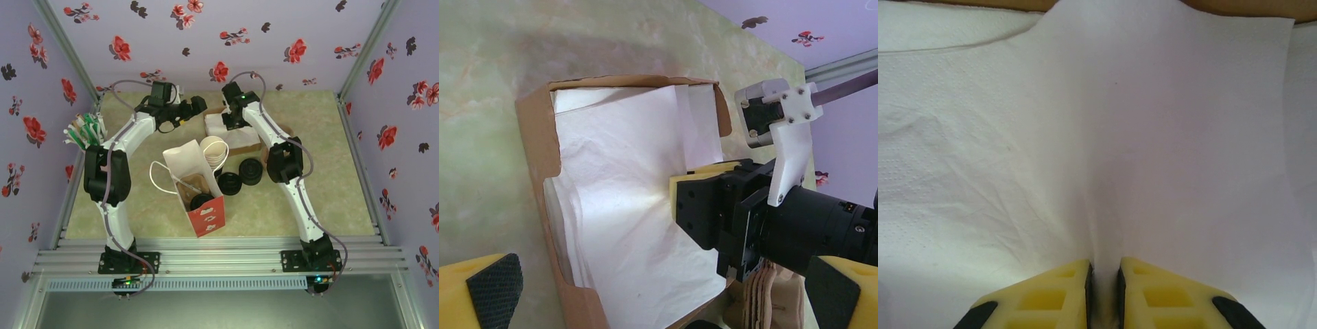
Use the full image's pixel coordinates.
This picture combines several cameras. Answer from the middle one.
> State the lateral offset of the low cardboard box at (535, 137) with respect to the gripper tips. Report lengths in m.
Something like 0.094 metres to the left.
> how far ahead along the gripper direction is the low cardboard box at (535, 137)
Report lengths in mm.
Approximately 126 millimetres.
